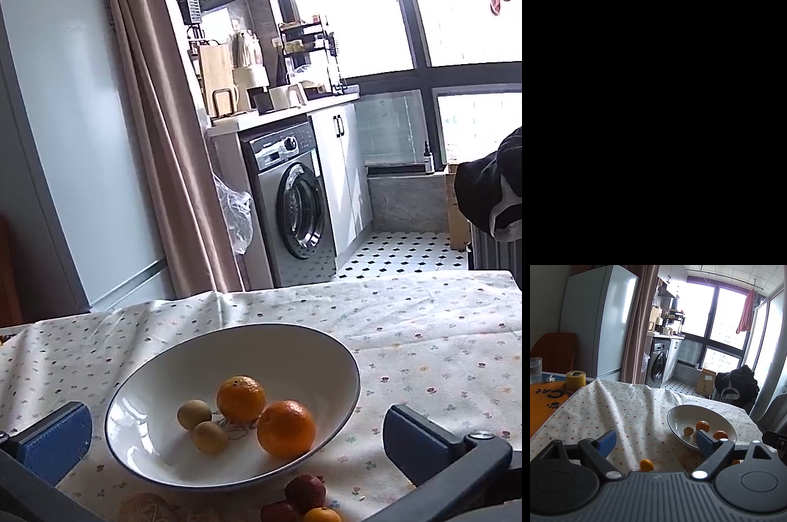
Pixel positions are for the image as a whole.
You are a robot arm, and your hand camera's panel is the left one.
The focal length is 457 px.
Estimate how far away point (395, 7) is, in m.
2.228
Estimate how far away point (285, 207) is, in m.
1.906
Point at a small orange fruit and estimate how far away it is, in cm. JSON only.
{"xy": [323, 521], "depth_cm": 24.0}
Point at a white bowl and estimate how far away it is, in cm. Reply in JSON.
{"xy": [301, 358], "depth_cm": 39.9}
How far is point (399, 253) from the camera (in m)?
2.465
